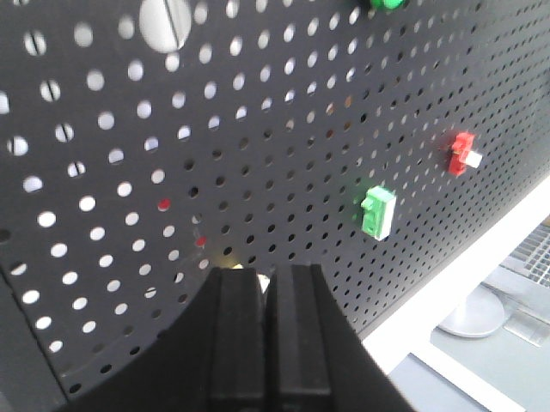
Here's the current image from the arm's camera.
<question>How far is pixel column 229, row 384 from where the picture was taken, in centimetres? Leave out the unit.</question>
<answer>7.1</answer>
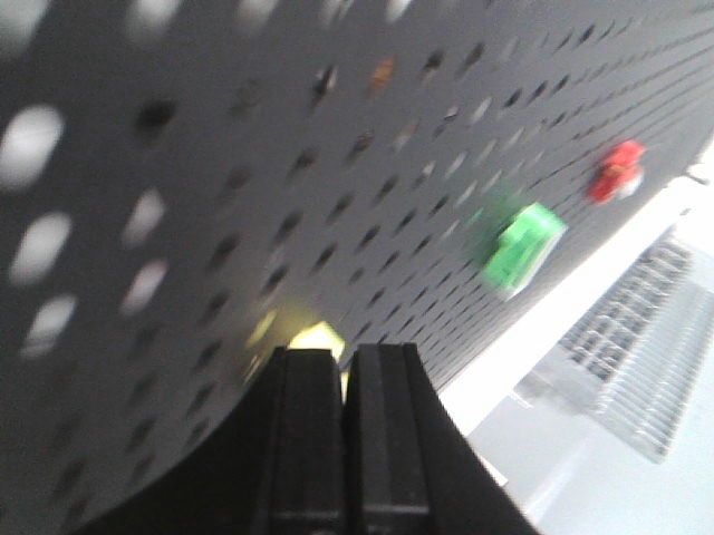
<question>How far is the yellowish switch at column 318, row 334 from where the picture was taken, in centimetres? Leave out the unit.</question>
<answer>16.9</answer>
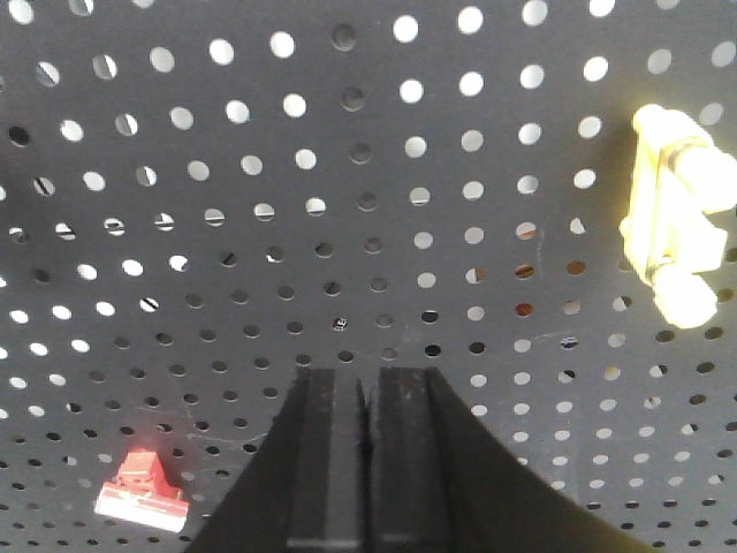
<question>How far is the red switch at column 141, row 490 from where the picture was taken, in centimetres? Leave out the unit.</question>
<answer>22.8</answer>
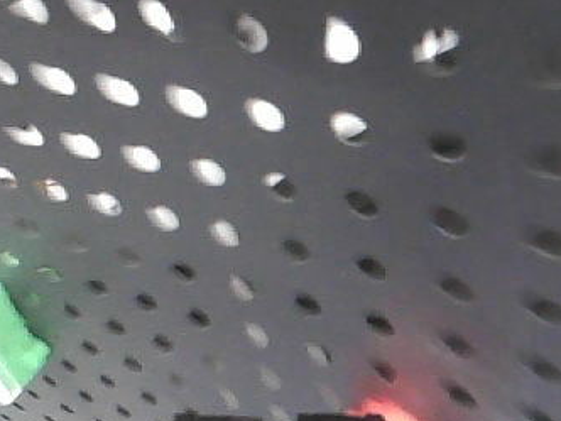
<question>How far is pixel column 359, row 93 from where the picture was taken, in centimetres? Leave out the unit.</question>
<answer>14.0</answer>
